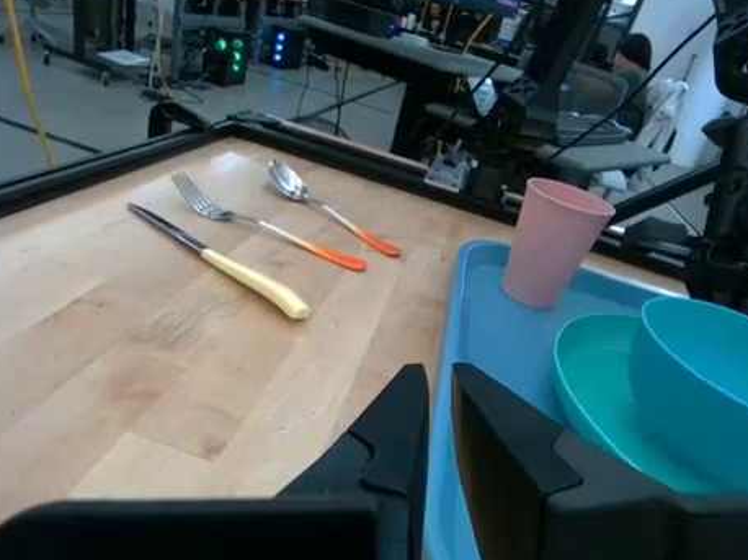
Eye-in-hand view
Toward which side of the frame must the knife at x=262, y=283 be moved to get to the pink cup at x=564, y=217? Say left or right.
right
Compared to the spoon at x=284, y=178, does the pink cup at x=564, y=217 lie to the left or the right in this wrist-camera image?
right
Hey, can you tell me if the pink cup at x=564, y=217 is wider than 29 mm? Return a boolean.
true
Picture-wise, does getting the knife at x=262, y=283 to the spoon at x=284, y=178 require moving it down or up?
up
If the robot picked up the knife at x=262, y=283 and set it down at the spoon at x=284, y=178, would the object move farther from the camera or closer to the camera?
farther
